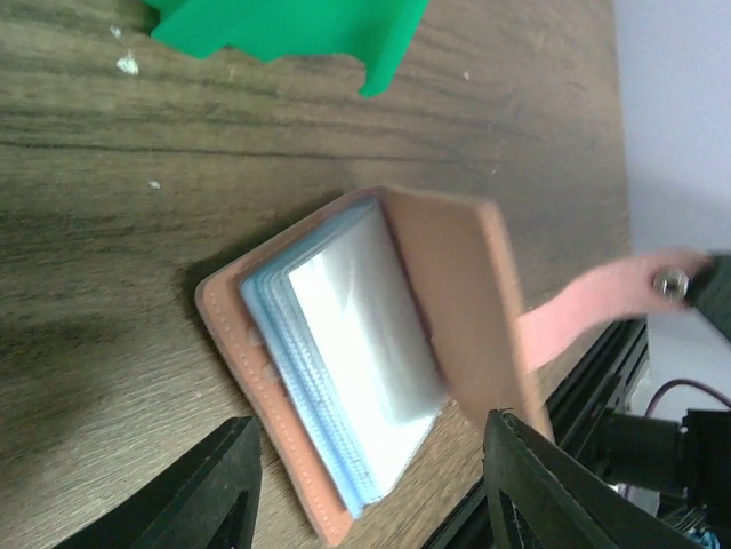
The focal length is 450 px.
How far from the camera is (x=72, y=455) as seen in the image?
0.102 meters

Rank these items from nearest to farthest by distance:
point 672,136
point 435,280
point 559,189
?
point 435,280 → point 559,189 → point 672,136

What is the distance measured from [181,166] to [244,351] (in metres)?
0.055

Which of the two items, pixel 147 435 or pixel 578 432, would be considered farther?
pixel 578 432

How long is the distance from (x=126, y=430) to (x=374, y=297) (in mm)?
84

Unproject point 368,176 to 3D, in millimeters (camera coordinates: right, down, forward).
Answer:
(-1, -42, 185)

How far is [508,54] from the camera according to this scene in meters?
0.303

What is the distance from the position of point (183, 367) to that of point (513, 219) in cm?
23.9

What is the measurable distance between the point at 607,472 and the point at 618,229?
29.3 centimetres

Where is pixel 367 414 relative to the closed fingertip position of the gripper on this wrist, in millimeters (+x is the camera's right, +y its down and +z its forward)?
(-2, 12, 59)

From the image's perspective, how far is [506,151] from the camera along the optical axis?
0.966ft

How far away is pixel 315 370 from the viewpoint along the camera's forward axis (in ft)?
0.454

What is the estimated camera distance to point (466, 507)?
0.239 m

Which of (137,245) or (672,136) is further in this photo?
(672,136)

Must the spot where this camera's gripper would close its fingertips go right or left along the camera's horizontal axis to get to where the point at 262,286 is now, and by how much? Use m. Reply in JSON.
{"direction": "left", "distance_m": 0.031}

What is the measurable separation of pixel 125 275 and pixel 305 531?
10.5cm

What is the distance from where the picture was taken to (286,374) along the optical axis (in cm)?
13.5

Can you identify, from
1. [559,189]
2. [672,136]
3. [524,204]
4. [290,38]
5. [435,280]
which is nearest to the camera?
[290,38]

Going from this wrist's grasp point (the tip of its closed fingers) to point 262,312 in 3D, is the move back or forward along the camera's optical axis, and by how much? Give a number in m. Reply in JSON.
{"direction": "forward", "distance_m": 0.034}

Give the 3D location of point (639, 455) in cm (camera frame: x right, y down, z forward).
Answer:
(23.0, 15.1, 37.8)

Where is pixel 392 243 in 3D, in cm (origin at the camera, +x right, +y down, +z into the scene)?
(0.8, -1.3, 16.8)

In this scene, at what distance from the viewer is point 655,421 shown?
0.390 metres

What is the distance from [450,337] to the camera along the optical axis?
0.164 meters

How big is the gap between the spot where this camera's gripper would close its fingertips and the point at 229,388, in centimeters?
5.7

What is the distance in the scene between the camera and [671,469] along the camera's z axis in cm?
36.2

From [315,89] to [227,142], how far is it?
0.046 meters
